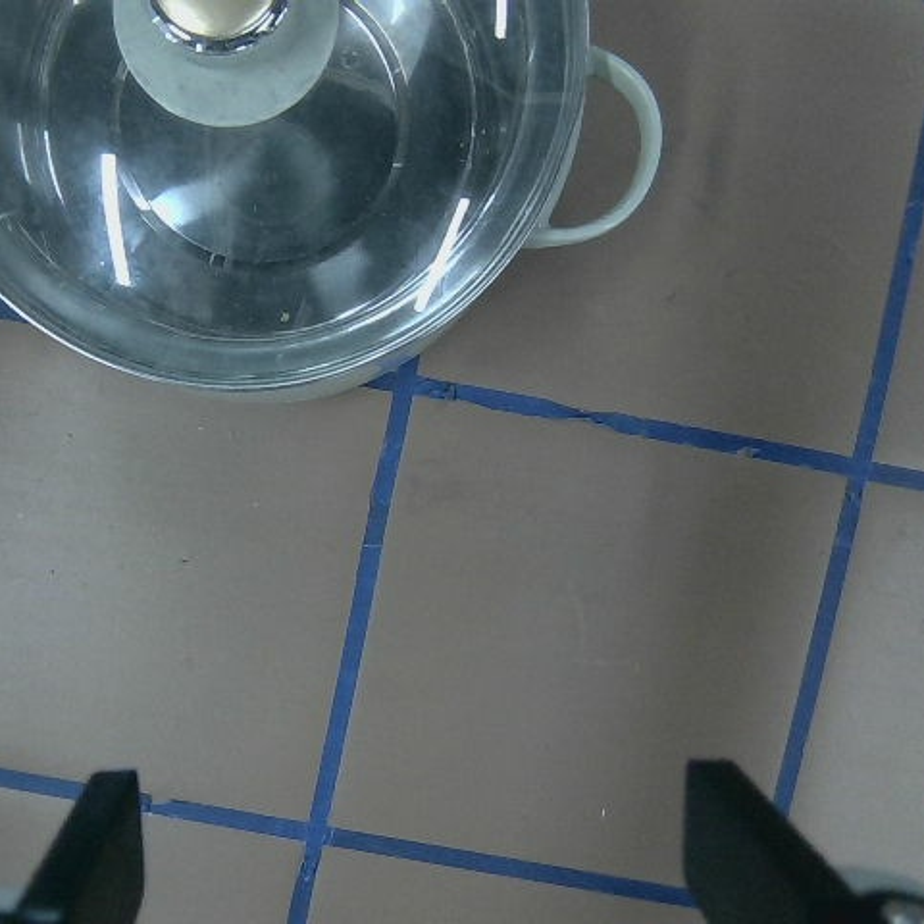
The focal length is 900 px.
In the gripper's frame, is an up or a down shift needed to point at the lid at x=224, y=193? up
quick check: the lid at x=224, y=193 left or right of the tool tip left
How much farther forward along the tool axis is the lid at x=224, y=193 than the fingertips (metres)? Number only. 0.267
